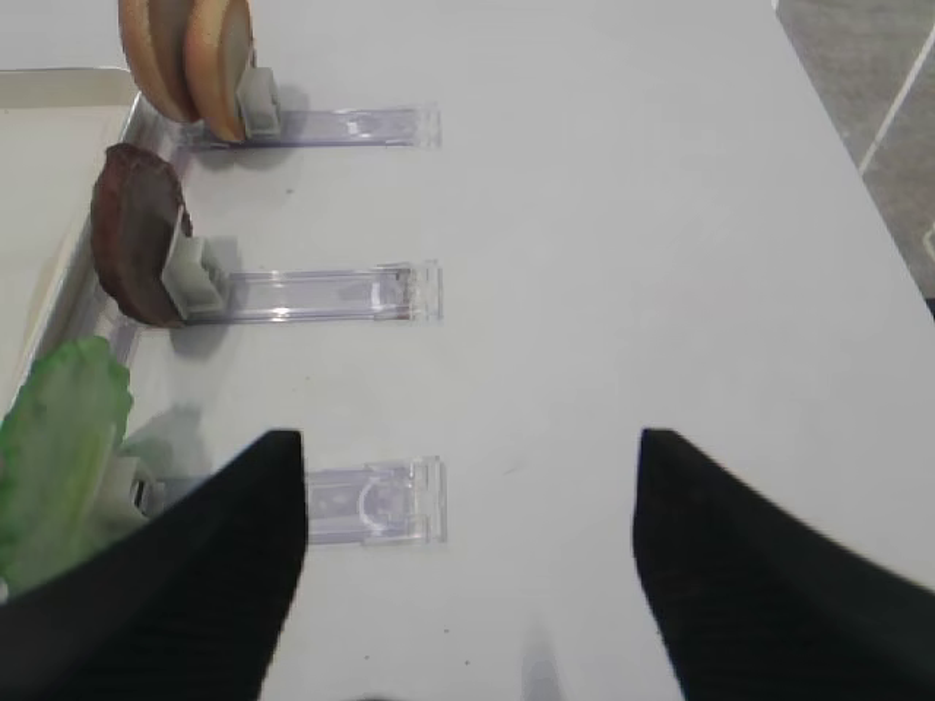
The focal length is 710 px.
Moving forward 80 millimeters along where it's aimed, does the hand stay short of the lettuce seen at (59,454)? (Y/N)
Y
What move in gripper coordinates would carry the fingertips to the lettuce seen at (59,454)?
It's 0.148 meters to the left, 0.070 meters down and 0.121 meters forward.
